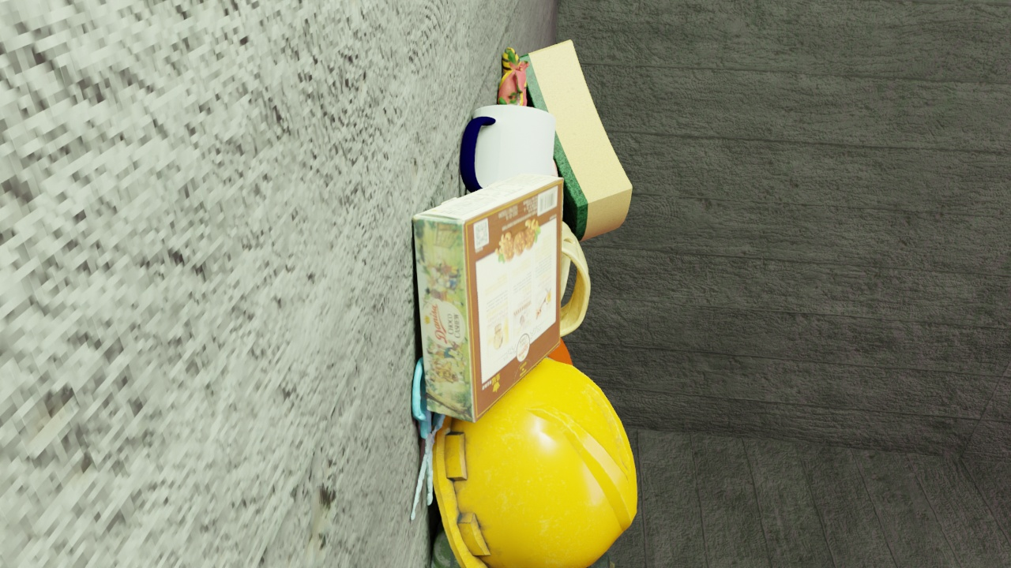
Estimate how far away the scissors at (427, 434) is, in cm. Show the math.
Edges: (417, 361), (416, 514)
Physical span across the line of sight ≈ 11.8 cm
Span in pixels = √((417 - 416)² + (514 - 361)²) = 153 px
Focal length ≈ 720 px
Depth = focal length × physical span / span in pixels = 720 × 11.8 / 153 = 55.5 cm
